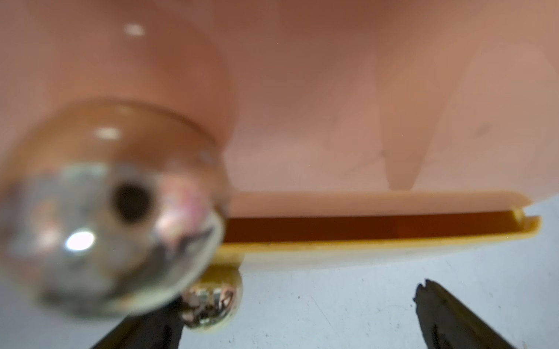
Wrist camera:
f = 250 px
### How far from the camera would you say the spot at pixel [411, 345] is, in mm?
I'd say 222 mm.

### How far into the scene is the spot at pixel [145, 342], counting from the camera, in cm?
The camera is 8.2 cm from the spot at pixel [145, 342].

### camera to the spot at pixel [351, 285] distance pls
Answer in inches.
About 9.2 in from the camera.

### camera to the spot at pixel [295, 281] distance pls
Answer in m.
Roughly 0.230 m.

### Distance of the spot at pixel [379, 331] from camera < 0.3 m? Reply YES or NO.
YES

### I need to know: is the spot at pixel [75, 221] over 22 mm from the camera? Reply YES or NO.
YES

